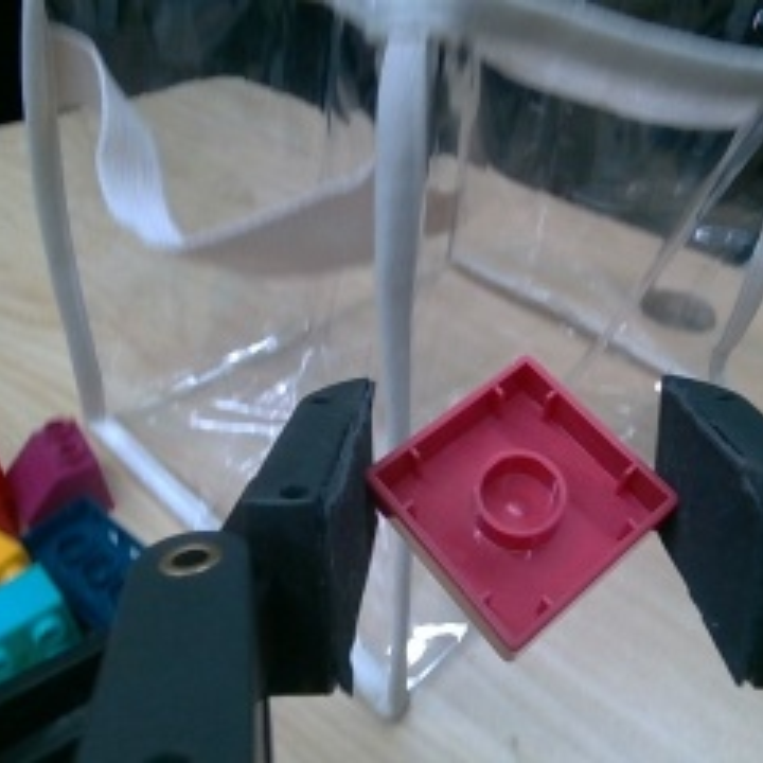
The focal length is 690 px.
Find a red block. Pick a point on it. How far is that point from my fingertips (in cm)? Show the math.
Where the fingertips would meet: at (514, 422), depth ≈ 11.2 cm
Red block: at (519, 497), depth ≈ 9.0 cm
Ahead = object depth - fingertip depth = 9.0 - 11.2 = -2.2 cm
Right of the fingertips ≈ -0.1 cm
Down from the fingertips ≈ 0.9 cm
Straight-line distance = sqrt(ahead^2 + right^2 + down^2) = sqrt((-2.2)^2 + (-0.1)^2 + 0.9^2) = 2.4 cm
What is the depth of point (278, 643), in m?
0.07
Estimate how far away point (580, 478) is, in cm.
9.3
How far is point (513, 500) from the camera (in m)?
0.09
